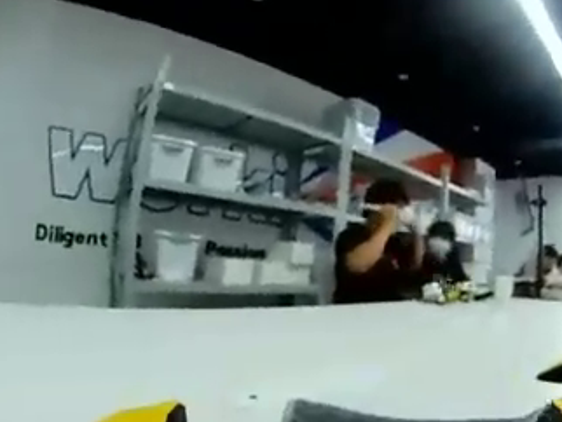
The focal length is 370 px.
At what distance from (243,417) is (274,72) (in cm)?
338.2

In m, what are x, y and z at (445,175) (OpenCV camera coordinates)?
(1.787, -0.420, 3.770)

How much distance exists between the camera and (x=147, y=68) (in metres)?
2.623

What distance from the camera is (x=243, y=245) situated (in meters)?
3.039

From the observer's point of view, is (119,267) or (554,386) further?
(119,267)

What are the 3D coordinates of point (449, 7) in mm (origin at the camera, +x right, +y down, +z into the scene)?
(1171, -1589, 2298)

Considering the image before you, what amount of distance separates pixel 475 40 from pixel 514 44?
14.34 inches

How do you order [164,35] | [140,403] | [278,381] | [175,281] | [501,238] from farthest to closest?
[501,238]
[164,35]
[175,281]
[278,381]
[140,403]

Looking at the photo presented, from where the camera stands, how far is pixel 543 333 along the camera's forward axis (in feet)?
2.378

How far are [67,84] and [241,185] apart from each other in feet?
5.378

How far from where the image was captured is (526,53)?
2591 mm

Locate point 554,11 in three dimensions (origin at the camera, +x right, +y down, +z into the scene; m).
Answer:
(1.980, -1.659, 1.989)

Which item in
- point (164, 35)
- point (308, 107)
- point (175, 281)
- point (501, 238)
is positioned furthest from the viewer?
point (501, 238)

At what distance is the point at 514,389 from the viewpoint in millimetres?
378

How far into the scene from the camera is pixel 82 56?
2.296 m

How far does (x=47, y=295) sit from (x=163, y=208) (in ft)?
3.495

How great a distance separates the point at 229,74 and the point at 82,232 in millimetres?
1745

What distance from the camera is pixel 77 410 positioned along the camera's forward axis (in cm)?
28.8

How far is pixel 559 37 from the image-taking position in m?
1.886

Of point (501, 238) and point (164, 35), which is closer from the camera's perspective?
point (164, 35)

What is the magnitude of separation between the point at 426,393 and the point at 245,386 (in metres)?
0.230

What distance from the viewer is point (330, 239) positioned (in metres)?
3.547

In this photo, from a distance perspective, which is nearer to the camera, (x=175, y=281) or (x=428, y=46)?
(x=175, y=281)
